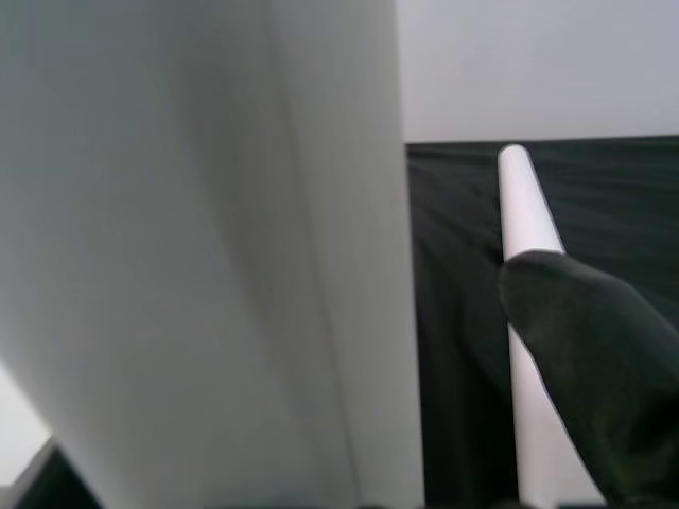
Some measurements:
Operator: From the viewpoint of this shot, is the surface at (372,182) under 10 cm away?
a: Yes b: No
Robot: a
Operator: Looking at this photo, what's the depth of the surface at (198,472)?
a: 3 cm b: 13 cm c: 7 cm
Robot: c
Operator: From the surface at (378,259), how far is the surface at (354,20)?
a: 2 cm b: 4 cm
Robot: b
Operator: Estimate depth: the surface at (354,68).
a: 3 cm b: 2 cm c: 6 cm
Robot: c
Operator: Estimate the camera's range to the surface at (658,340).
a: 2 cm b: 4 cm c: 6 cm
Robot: c
